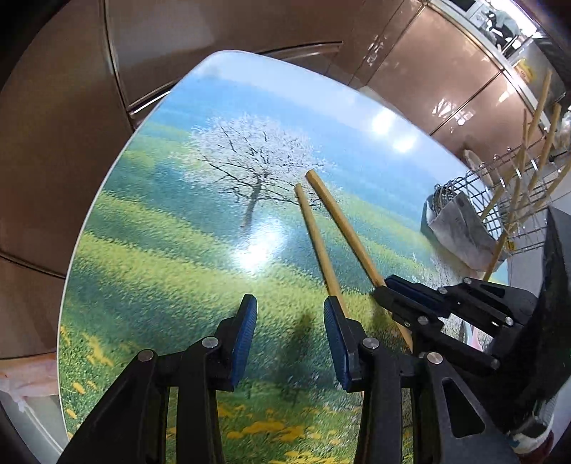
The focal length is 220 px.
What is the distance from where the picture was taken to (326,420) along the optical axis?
4.61 inches

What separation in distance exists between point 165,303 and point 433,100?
1259mm

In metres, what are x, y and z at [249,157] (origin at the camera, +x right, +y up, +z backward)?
(-0.031, 0.065, -0.155)

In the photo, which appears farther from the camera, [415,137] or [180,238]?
[415,137]

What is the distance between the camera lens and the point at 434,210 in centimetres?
19.5

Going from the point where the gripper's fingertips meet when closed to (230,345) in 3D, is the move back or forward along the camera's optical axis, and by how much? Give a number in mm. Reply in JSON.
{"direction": "back", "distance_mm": 53}

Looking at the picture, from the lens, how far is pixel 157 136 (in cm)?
13.8

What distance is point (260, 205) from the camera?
148 millimetres

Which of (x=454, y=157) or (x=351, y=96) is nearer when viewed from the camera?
(x=351, y=96)

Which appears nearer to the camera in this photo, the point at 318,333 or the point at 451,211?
the point at 318,333

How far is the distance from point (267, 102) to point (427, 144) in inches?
9.22

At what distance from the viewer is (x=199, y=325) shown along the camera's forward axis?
11.5 centimetres

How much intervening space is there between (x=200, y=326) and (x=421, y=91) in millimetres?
1252

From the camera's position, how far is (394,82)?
0.819 meters

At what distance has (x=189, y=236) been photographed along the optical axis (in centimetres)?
12.8

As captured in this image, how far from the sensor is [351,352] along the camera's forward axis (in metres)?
0.074

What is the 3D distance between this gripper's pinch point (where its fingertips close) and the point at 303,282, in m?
0.016

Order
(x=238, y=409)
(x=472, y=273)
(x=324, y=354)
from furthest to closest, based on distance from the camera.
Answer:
(x=472, y=273) → (x=324, y=354) → (x=238, y=409)

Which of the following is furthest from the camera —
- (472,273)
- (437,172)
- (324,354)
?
(437,172)

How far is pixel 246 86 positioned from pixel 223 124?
0.210 feet

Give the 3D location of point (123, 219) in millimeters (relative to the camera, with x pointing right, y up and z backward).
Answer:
(-112, 16, -116)

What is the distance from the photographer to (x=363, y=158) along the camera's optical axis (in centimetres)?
19.2

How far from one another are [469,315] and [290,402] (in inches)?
5.31

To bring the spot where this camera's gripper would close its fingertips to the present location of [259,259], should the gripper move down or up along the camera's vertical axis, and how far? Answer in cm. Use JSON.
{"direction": "up", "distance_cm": 2.5}

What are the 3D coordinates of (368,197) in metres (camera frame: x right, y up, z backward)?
(0.067, 0.039, -0.179)

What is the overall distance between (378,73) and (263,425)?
1331 mm

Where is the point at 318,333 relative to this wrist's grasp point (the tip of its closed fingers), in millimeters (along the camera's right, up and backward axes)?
(19, -25, -4)
